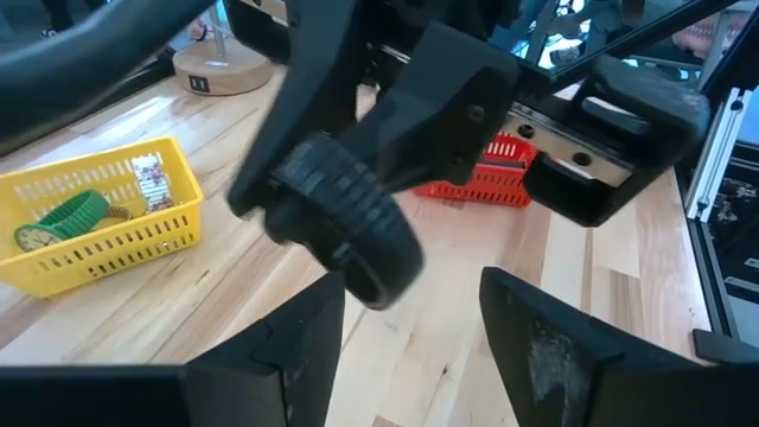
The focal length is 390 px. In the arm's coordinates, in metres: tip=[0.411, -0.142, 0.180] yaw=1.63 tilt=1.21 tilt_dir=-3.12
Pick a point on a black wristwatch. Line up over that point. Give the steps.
Black wristwatch: pixel (356, 225)
Spot straight below the gripper: (417, 284)
Gap right in the image ≈ -0.018 m
Gap up in the image ≈ 0.003 m
Image right, in the arm's axes = (cos(yaw), sin(yaw)) = (cos(1.63), sin(1.63)) = (-0.059, 0.998)
Image up, in the arm's axes = (-sin(yaw), cos(yaw)) = (-0.998, -0.059)
Move = gap right × image right + gap up × image up = -0.018 × (-0.059, 0.998) + 0.003 × (-0.998, -0.059) = (-0.002, -0.018) m
Target = tip + move = (0.411, -0.142) + (-0.002, -0.018) = (0.409, -0.160) m
Length of the move = √((-0.002)² + (-0.018)²) = 0.018 m
Lined up already (within 0.02 m)? 0.018 < 0.02, so yes
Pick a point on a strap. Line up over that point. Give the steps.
Strap: pixel (372, 255)
Spot straight below the gripper: (417, 284)
Gap right in the image ≈ -0.013 m
Gap up in the image ≈ 0.000 m
Image right, in the arm's axes = (cos(yaw), sin(yaw)) = (cos(1.63), sin(1.63)) = (-0.059, 0.998)
Image up, in the arm's axes = (-sin(yaw), cos(yaw)) = (-0.998, -0.059)
Move = gap right × image right + gap up × image up = -0.013 × (-0.059, 0.998) + 0.000 × (-0.998, -0.059) = (0.001, -0.013) m
Target = tip + move = (0.411, -0.142) + (0.001, -0.013) = (0.412, -0.155) m
Length of the move = √(0.001² + (-0.013)²) = 0.013 m
Lined up already (within 0.02 m)? 0.013 < 0.02, so yes
